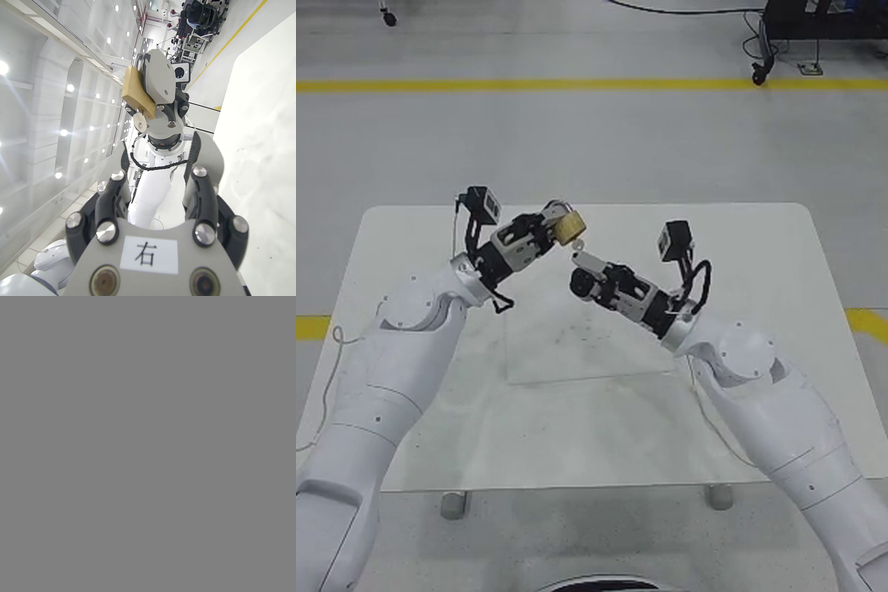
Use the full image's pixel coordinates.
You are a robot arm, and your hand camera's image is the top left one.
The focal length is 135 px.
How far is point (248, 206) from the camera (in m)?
0.295
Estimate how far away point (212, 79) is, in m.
2.852
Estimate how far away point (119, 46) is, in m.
4.921
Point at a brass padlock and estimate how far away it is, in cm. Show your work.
Location: (136, 91)
Edge pixels: (125, 74), (147, 117)
Size in pixels = sqrt((147 - 125)**2 + (117 - 74)**2) = 48 px
Actual size ~ 4.4 cm
Distance from the camera = focal length * actual size / size in pixels = 135 * 4.4 / 48 = 12.4 cm
